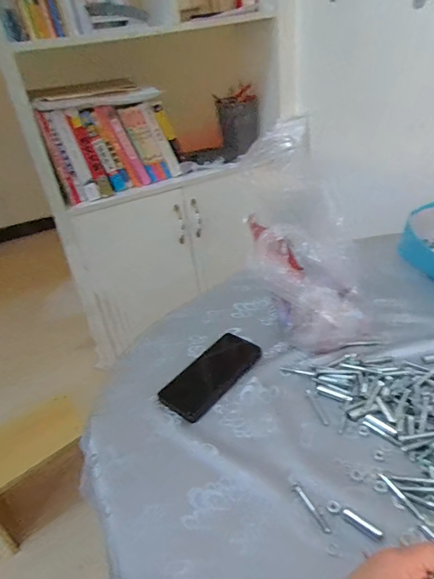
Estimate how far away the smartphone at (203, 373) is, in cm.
60.4
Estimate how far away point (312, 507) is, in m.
0.420
